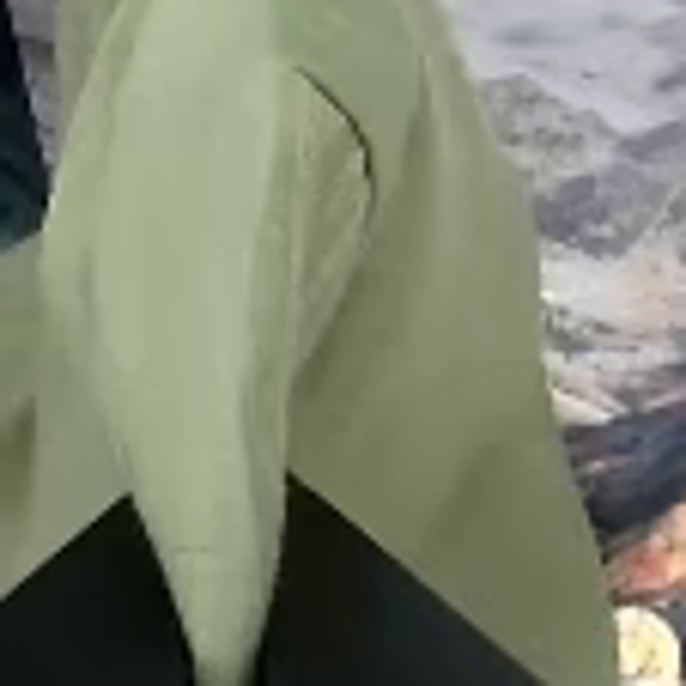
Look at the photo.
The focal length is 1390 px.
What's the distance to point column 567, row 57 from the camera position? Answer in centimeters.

60.0 centimeters

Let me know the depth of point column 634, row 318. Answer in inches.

21.6 inches

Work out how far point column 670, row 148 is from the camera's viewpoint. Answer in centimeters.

56.1 centimeters

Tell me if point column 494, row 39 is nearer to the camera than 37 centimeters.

no

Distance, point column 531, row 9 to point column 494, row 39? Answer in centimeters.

2.1 centimeters

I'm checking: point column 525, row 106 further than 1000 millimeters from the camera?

no

